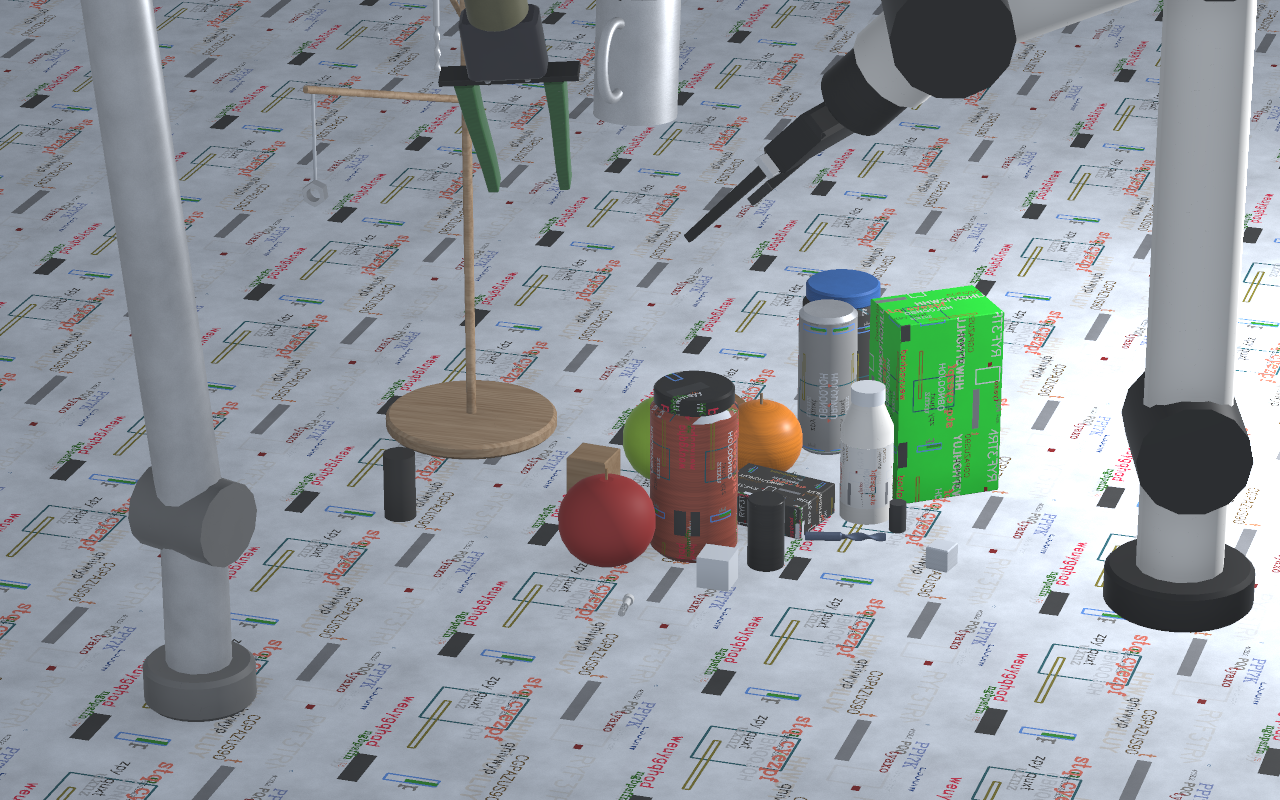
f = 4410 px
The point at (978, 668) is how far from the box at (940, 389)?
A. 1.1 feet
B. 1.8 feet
A.

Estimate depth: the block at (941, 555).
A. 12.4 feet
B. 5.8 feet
A.

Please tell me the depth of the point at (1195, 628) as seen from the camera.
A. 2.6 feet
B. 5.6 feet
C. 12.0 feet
C.

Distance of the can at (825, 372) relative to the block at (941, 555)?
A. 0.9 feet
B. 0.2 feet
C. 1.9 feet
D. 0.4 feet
A.

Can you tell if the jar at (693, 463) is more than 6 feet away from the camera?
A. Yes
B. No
A.

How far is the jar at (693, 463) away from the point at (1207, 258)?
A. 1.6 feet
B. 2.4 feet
A.

